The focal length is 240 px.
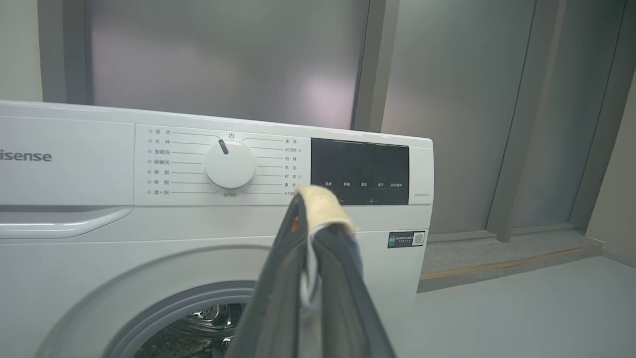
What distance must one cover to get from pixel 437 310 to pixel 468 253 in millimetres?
590

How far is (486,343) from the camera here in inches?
43.53

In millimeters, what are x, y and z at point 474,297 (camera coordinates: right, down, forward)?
(931, 738, 1407)

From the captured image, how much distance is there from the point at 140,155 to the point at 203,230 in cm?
10.8

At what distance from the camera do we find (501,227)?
1718 millimetres

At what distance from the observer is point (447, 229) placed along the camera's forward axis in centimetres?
161.3

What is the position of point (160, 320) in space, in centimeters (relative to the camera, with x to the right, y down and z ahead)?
(-18.8, 17.9, 28.5)

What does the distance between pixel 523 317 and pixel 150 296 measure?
179.8 cm

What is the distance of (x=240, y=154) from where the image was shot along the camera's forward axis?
29.1 cm

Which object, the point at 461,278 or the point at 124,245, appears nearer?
the point at 124,245

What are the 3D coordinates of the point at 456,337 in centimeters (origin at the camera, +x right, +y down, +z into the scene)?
(66.7, 78.8, 113.1)

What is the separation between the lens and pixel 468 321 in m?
1.231

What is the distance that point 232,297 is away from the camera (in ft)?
1.017

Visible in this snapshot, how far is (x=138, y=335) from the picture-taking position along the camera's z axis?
11.01 inches

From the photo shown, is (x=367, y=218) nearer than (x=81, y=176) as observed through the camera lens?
No

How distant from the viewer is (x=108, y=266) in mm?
243

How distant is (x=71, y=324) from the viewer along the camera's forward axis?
0.808 ft

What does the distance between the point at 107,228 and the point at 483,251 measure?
6.894 feet

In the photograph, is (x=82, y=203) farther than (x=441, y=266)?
No

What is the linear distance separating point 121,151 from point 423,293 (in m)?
1.595

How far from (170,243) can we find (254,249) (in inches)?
3.63
